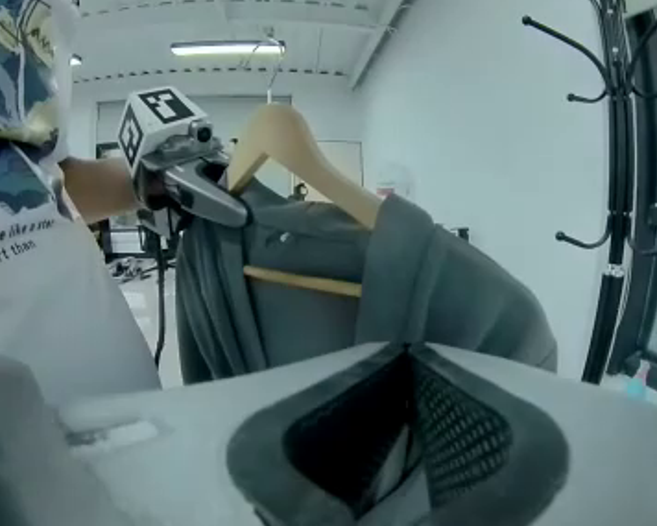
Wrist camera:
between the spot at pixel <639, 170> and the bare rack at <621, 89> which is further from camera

Between the spot at pixel <639, 170> and the bare rack at <621, 89>, the one lying at greater depth is the spot at pixel <639, 170>.

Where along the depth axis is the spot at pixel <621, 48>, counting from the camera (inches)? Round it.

The z-distance from the camera to the spot at pixel <621, 48> is 9 inches.

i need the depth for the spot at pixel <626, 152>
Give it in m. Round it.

The spot at pixel <626, 152> appears at a camera distance of 0.30 metres.

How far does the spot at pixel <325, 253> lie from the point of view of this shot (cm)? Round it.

Seen from the camera, the spot at pixel <325, 253> lies at a depth of 23 centimetres.

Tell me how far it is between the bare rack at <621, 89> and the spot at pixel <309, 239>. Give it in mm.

The actual distance between the bare rack at <621, 89> and the spot at pixel <309, 239> is close to 625 millimetres.

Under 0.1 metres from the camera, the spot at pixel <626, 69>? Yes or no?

no

